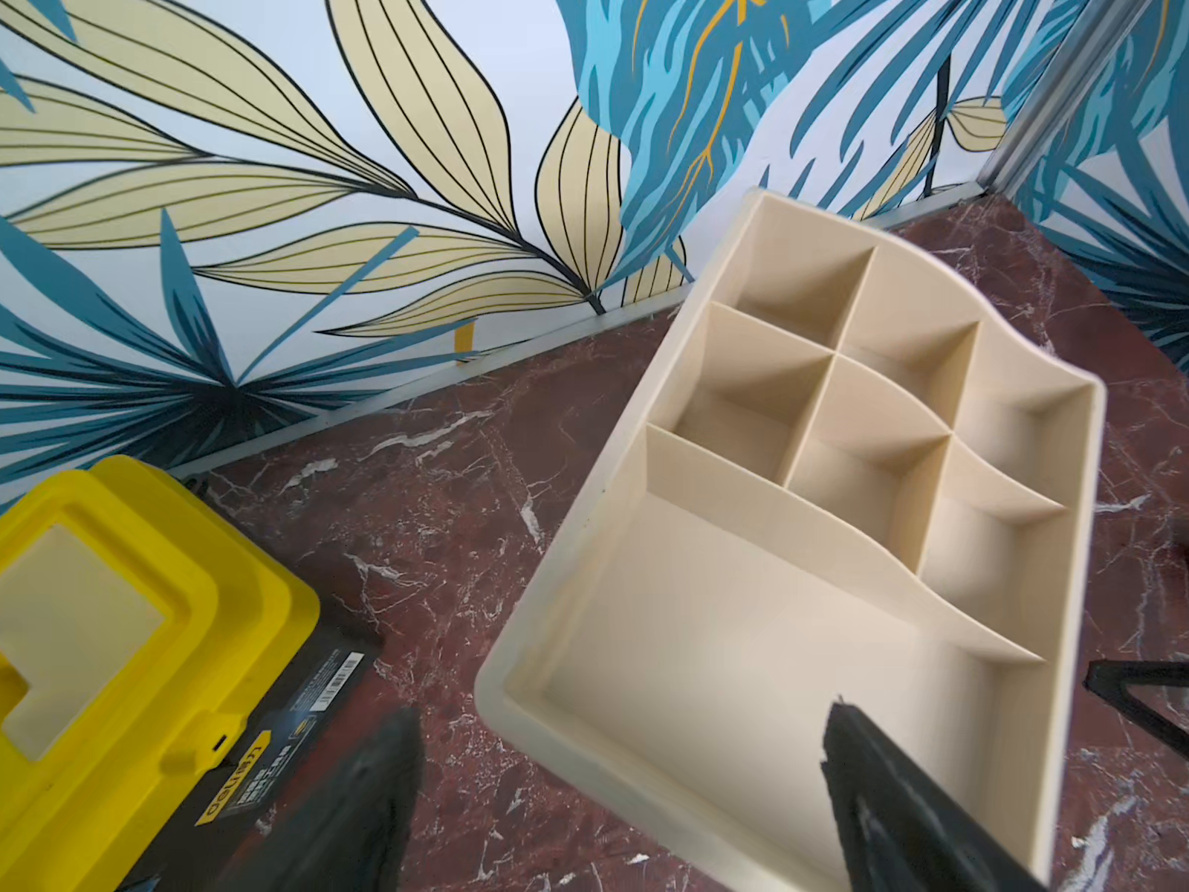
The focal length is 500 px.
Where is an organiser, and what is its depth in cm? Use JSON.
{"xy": [720, 618], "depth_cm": 17.9}
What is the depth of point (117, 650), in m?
0.241
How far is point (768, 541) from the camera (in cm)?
18.4
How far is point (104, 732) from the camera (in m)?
0.223
